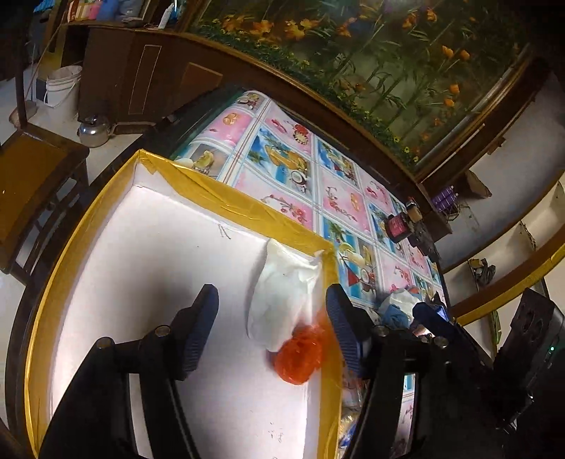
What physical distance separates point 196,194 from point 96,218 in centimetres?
9.6

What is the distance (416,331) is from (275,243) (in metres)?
0.243

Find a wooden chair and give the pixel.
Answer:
(32, 184)

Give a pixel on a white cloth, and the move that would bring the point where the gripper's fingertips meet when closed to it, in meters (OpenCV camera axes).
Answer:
(283, 300), offset (0.010, 0.022, 0.042)

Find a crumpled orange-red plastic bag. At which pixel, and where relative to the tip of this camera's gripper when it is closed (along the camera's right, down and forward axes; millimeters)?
(298, 357), offset (22, 64, 20)

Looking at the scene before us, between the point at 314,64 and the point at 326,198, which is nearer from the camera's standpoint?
the point at 326,198

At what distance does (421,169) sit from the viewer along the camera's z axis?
1.233 meters

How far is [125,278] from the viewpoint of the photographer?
0.452 feet

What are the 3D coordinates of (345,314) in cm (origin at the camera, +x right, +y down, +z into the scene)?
(3.2, 3.6, 8.7)

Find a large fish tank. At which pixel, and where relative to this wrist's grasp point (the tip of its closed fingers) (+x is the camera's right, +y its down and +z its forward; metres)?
(388,64), offset (0.663, -0.982, 0.687)

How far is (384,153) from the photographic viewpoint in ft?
3.825

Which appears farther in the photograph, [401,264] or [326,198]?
[401,264]

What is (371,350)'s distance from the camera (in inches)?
2.69

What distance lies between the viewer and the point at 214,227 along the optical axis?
0.209 metres

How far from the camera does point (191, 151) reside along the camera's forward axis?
0.825 feet

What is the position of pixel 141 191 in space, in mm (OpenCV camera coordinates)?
(-125, -39, 180)

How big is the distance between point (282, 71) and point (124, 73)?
34.90 inches

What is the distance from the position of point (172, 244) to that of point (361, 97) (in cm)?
130.9

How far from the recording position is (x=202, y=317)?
9.0 cm

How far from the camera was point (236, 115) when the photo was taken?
346mm

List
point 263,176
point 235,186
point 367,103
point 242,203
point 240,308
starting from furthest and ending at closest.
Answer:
1. point 367,103
2. point 263,176
3. point 235,186
4. point 242,203
5. point 240,308
